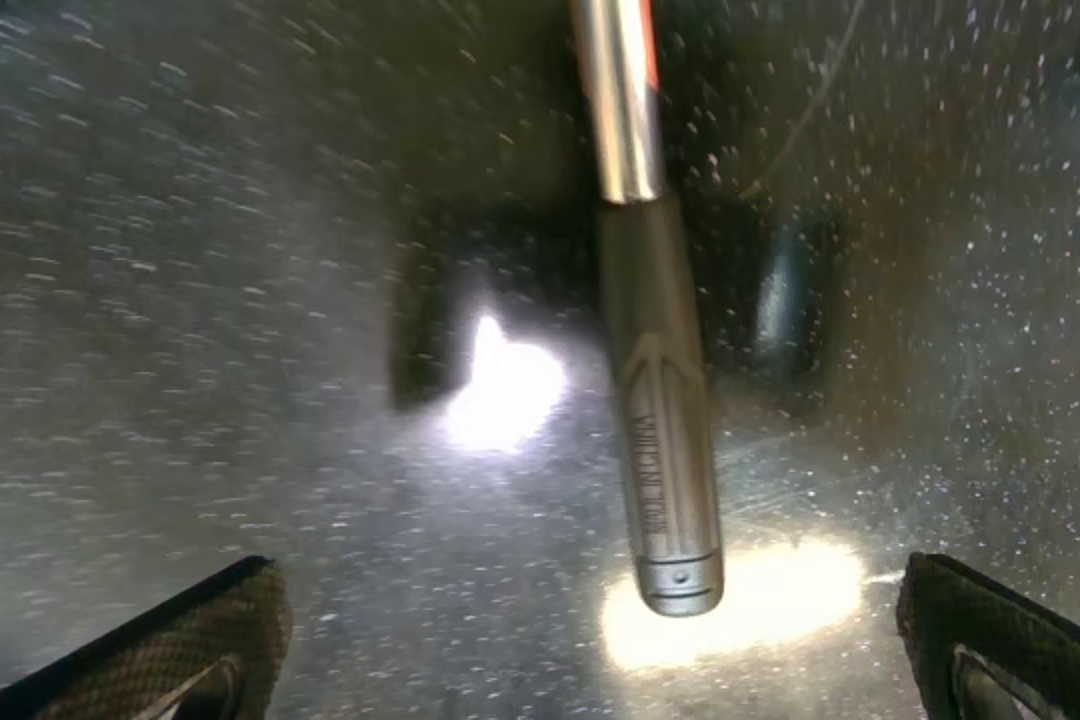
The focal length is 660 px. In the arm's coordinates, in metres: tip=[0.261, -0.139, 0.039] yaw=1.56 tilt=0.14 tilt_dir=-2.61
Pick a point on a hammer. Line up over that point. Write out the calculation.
Hammer: pixel (647, 401)
Where the gripper would land: (611, 449)
Offset right in the image ≈ 0.007 m
Offset up in the image ≈ 0.016 m
Image right, in the arm's axes = (cos(yaw), sin(yaw)) = (cos(1.56), sin(1.56)) = (0.011, 1.000)
Image up, in the arm's axes = (-sin(yaw), cos(yaw)) = (-1.000, 0.011)
Move = offset right × image right + offset up × image up = 0.007 × (0.011, 1.000) + 0.016 × (-1.000, 0.011) = (-0.016, 0.007) m
Goal = tip + move = (0.261, -0.139) + (-0.016, 0.007) = (0.245, -0.132) m
Distance to move = √((-0.016)² + 0.007²) = 0.017 m
Lined up to begin with (within 0.02 m)? 0.017 < 0.02, so yes
